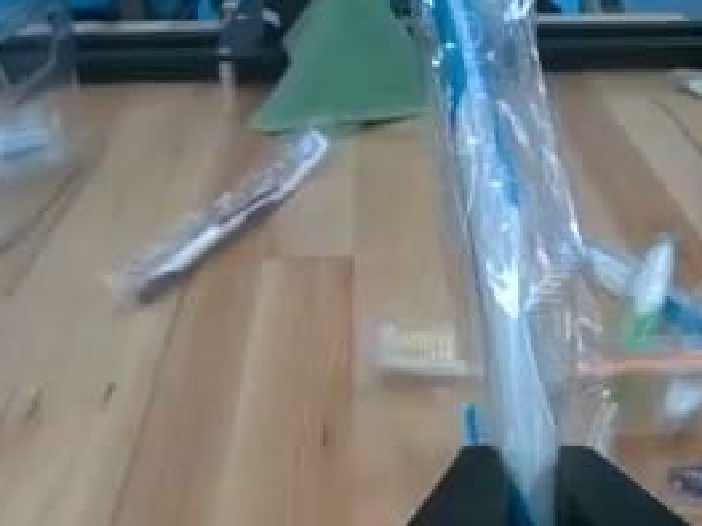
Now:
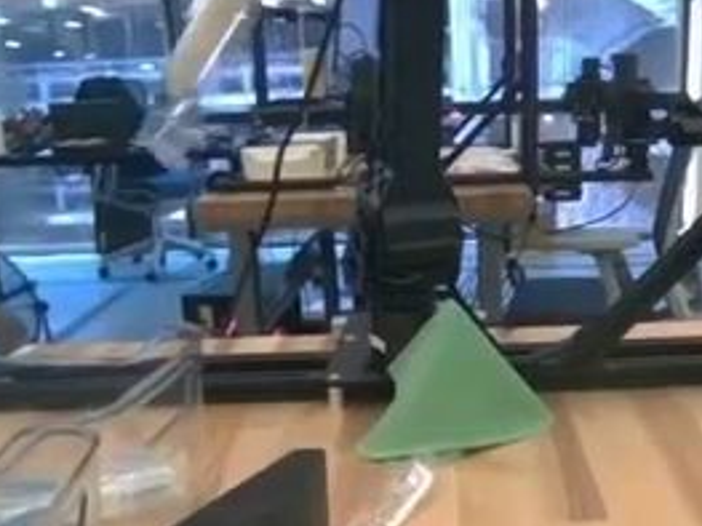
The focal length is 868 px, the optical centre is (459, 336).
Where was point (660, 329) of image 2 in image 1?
[572, 18]
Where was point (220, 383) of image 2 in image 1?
[101, 59]
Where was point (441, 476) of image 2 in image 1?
[338, 145]
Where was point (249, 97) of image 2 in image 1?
out of view
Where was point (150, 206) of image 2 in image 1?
out of view
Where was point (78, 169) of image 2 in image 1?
out of view
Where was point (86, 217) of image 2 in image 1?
out of view
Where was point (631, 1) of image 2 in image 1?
out of view
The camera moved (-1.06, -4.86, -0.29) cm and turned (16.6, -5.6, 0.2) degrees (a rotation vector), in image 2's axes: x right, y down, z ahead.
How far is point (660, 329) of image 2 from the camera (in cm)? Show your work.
Same point in image 1: (572, 18)
Lens distortion: small
Corrected for the turn = (572, 18) rotated by (-16.6, 5.6, -0.2) degrees = (650, 279)
Shift in y = 279 - 329 = -50 px
Pixels from centre = 279 - 336 = -57 px
Depth = (focal length * move down - pixels from centre * move ahead) / shift = (868 * (-4.86) - (-57) * (-0.29)) / (-50) = (-4218.48 - 16.53) / (-50) = -4235.01 / (-50) = 84.7 cm
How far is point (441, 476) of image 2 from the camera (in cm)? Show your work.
Same point in image 1: (338, 145)
Lens distortion: small
Corrected for the turn = (338, 145) rotated by (-16.6, 5.6, -0.2) degrees = (426, 401)
Shift in y = 401 - 476 = -75 px
Pixels from centre = 401 - 336 = 65 px
Depth = (focal length * move down - pixels from centre * move ahead) / shift = (868 * (-4.86) - 65 * (-0.29)) / (-75) = (-4218.48 - (-18.85)) / (-75) = -4199.63 / (-75) = 56.0 cm
